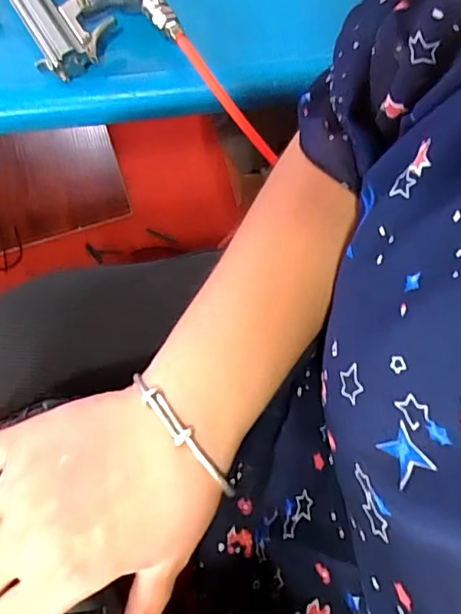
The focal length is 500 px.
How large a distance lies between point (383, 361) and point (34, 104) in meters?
0.398

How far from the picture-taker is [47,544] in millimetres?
210

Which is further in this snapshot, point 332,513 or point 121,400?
point 332,513

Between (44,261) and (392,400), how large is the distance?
0.867 metres

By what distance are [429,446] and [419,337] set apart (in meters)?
0.036

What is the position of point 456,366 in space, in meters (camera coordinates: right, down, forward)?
(0.073, 0.019, 0.168)

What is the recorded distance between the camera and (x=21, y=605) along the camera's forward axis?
0.707 ft

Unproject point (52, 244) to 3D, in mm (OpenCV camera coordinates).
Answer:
(-337, -121, 946)

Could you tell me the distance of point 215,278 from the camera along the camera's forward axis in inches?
10.68

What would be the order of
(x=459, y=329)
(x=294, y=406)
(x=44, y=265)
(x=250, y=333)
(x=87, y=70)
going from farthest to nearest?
(x=44, y=265) → (x=87, y=70) → (x=294, y=406) → (x=250, y=333) → (x=459, y=329)

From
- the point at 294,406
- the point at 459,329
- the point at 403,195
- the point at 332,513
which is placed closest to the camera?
the point at 459,329

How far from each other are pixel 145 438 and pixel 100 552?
45 millimetres

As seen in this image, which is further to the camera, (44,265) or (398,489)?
(44,265)

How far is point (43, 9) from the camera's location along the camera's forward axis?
42.6 cm

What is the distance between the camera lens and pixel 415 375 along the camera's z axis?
0.589 ft

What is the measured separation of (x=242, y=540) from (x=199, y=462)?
0.147m

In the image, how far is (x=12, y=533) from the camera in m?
0.218

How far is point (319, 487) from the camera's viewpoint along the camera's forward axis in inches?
11.47

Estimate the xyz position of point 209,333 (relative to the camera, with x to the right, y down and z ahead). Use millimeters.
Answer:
(-10, 12, 241)

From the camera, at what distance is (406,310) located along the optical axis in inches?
7.28

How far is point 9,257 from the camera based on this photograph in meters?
0.936

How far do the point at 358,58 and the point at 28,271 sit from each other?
32.15 inches

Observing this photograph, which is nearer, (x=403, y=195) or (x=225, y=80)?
(x=403, y=195)
